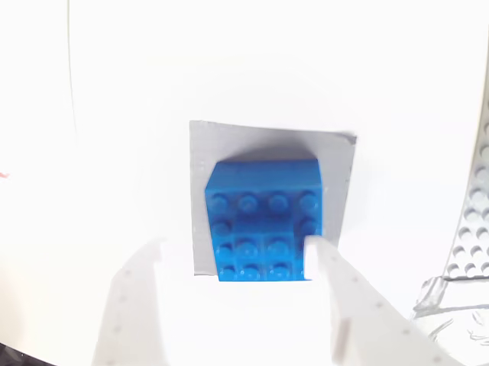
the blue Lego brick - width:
0.03 m.
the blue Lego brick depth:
0.12 m.
